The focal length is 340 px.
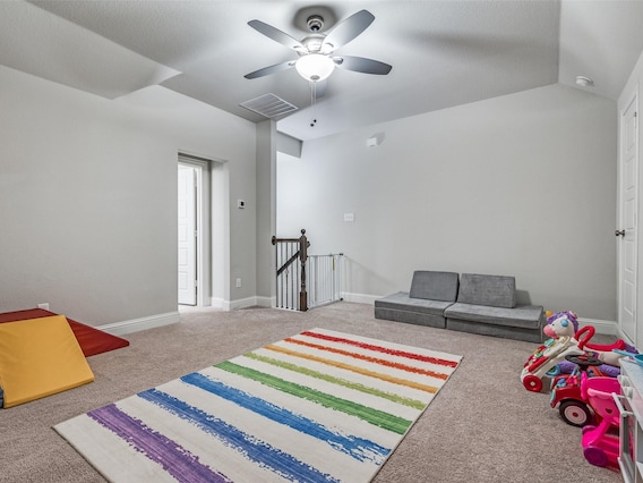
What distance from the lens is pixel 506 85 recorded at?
4.01 m

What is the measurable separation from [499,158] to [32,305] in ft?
17.3

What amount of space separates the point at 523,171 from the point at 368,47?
2.51 metres

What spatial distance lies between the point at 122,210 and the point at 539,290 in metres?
4.85

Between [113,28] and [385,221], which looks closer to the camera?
[113,28]

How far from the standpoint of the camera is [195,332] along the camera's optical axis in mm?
3655

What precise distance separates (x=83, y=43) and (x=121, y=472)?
310 centimetres

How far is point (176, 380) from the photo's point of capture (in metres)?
2.40

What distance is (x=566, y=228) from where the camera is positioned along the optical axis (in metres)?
4.02

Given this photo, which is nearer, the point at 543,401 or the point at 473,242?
the point at 543,401

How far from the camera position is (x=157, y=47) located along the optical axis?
294 centimetres

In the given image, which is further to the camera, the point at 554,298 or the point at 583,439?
the point at 554,298

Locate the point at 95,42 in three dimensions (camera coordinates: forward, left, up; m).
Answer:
(2.73, 1.88, 1.65)

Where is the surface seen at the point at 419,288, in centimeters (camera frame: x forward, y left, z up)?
(463, -131, -63)

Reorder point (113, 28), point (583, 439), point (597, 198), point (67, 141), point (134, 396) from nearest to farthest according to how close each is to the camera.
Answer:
1. point (583, 439)
2. point (134, 396)
3. point (113, 28)
4. point (67, 141)
5. point (597, 198)

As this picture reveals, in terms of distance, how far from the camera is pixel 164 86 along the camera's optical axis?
12.6 ft

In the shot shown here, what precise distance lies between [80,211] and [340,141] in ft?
12.8

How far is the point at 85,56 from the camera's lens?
9.14ft

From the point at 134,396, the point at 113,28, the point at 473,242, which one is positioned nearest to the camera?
the point at 134,396

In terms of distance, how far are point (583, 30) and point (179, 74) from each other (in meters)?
3.57

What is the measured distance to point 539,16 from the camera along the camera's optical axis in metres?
2.65

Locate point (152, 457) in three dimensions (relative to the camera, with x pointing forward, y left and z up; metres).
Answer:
(1.55, 0.79, -1.01)

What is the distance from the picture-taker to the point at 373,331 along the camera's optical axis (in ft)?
12.5
